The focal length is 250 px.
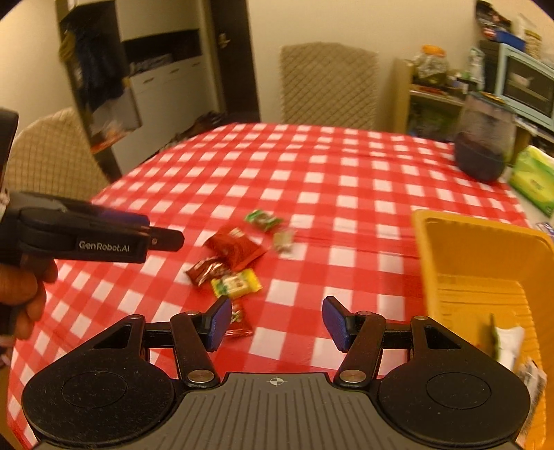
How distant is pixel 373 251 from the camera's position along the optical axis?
279mm

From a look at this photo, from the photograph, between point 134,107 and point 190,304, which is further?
point 134,107

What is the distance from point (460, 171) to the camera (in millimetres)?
398

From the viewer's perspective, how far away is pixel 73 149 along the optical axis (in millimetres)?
716

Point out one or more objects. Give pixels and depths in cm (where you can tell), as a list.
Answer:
- yellow-green packet (237, 284): 25.4 cm
- dark red wrapper (204, 270): 26.6 cm
- white-and-green packet (509, 340)
- orange plastic bin (429, 263): 18.1 cm

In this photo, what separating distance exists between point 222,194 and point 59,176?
2.571 feet

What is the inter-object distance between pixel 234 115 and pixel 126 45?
1.67 m

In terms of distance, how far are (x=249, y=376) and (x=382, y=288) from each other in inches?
8.70

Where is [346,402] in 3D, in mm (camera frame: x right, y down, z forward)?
(15, 35, 46)

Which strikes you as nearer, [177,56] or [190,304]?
[190,304]

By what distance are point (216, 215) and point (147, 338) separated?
0.28 metres

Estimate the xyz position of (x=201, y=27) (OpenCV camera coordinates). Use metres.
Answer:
(-0.853, -2.445, 2.159)

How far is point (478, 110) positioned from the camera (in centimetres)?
31.2

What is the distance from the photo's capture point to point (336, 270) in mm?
266

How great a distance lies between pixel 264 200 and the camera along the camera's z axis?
36.7cm

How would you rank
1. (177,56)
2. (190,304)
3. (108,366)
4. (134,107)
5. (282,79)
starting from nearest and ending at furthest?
(108,366)
(190,304)
(282,79)
(134,107)
(177,56)

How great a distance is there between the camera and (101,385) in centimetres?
4.2

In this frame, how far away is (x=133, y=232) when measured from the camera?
0.15 meters
